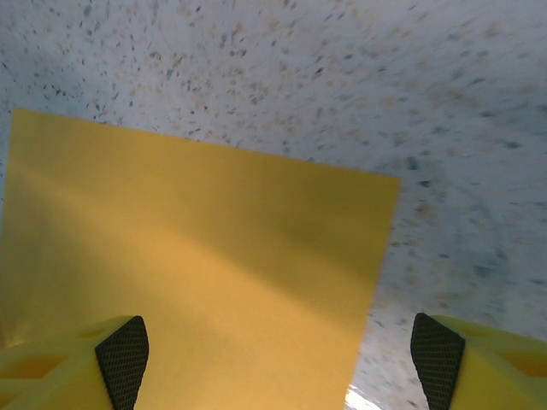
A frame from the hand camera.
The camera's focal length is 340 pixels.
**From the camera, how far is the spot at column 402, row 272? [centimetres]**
11.2 cm, roughly.

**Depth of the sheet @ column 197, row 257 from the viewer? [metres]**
About 0.137 m.

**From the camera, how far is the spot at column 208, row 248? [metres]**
Approximately 0.135 m.

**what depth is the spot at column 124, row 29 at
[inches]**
Looks like 5.6 in.

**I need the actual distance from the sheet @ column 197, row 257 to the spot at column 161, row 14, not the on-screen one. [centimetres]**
About 10.1 cm apart.

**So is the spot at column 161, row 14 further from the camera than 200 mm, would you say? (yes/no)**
No.

